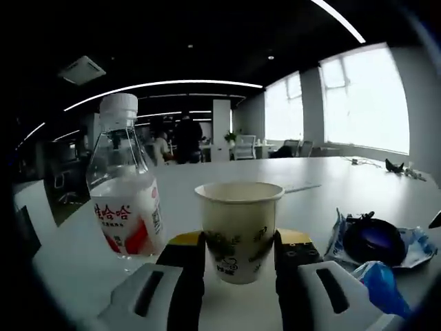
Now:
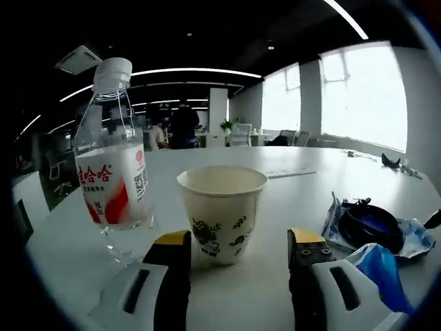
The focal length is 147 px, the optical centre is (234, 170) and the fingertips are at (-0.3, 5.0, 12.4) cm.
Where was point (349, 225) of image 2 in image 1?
[353, 240]
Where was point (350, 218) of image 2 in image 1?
[354, 233]
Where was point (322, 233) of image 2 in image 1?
[326, 250]
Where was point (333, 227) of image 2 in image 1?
[338, 244]
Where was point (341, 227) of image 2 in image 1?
[345, 243]
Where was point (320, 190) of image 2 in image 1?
[325, 204]
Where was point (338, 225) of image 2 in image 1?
[343, 241]
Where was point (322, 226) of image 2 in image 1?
[327, 244]
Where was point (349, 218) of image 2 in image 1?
[353, 233]
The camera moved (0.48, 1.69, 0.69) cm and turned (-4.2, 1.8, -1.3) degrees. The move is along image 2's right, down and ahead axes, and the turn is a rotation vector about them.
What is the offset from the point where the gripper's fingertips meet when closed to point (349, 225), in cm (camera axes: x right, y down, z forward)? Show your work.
In image 1: (353, 240)
Lens distortion: too large to triangulate
Depth by eye ≈ 13.7 cm
Right of the camera ≈ 15.0 cm
Down from the camera ≈ 7.2 cm
From the fingertips = (right, down, depth) − fingertips = (15.0, 7.2, 13.7) − (-0.3, 5.0, 12.4) = (15.3, 2.2, 1.3) cm
Would closing now pinch that exact spot? no
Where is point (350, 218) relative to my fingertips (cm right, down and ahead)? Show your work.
In image 1: (354, 233)
Lens distortion: too large to triangulate
Depth by eye ≈ 14.2 cm
Right of the camera ≈ 15.4 cm
Down from the camera ≈ 6.4 cm
From the fingertips = (right, down, depth) − fingertips = (15.4, 6.4, 14.2) − (-0.3, 5.0, 12.4) = (15.7, 1.4, 1.8) cm
Would closing now pinch that exact spot? no
